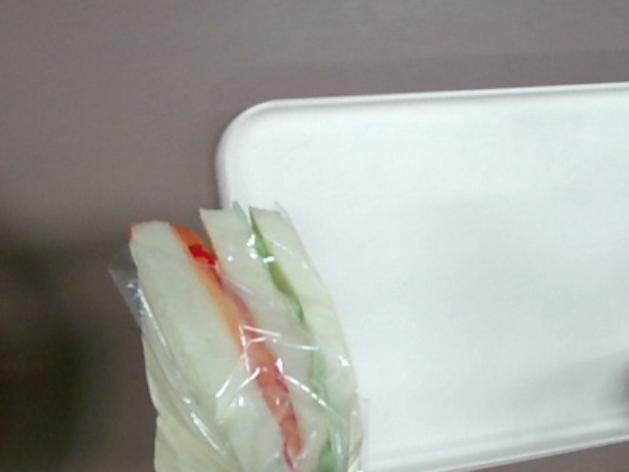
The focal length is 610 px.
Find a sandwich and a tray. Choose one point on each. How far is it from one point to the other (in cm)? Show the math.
Sandwich: pixel (245, 374), depth ≈ 14.0 cm
Tray: pixel (518, 227), depth ≈ 41.0 cm
Gap across the image ≈ 14.9 cm
Depth gap = 41.0 - 14.0 = 27.0 cm
Straight-line distance = sqrt(gap across the image^2 + depth gap^2) = sqrt(14.9^2 + 27.0^2) = 30.8 cm
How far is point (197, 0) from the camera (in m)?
0.327
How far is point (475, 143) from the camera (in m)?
0.384
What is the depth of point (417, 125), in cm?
37.3
